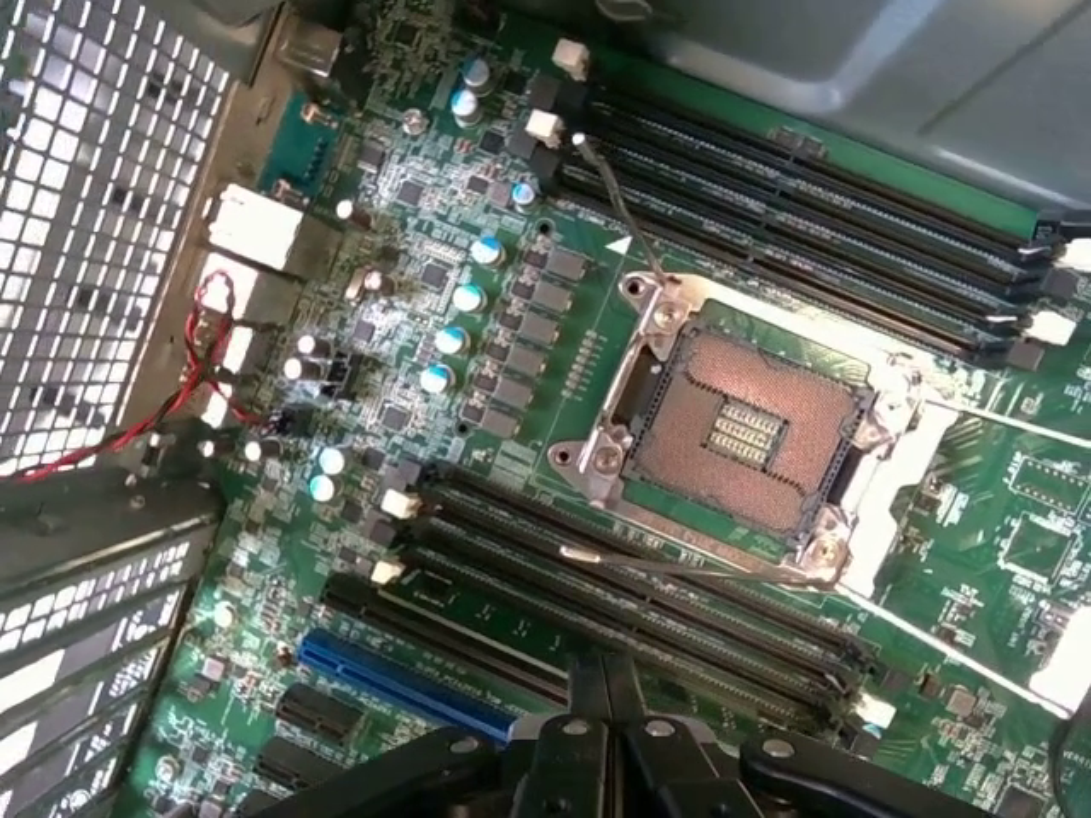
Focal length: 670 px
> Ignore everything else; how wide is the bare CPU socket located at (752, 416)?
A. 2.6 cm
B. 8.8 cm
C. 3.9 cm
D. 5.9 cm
D
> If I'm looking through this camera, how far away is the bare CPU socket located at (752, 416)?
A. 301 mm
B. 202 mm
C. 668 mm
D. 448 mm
B
